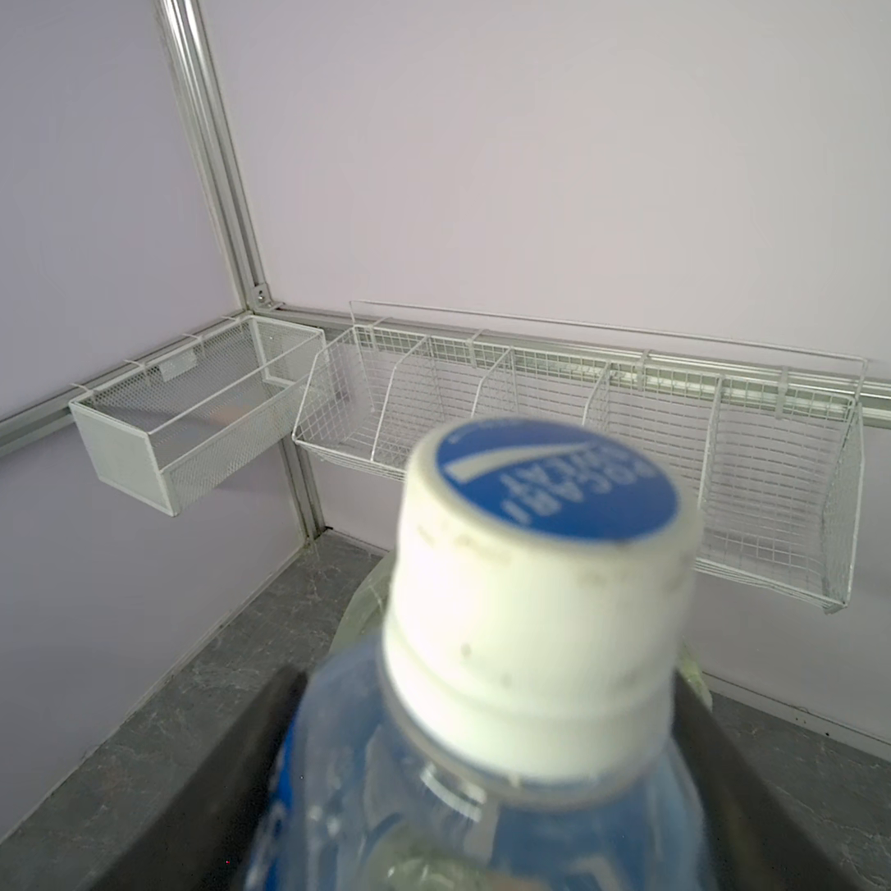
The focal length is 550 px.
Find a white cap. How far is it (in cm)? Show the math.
Position in the image: (478, 636)
Endpoints: (392, 579), (683, 621)
Size in pixels = √((683 − 392)² + (621 − 579)²) = 294 px
True size ≈ 3.7 cm
Distance from the camera = focal length × true size / size in pixels = 550 × 3.7 / 294 = 6.9 cm
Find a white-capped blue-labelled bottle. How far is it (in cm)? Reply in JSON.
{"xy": [484, 765], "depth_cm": 6.5}
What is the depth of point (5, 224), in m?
0.569
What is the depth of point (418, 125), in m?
0.598
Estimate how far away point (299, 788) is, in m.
0.071
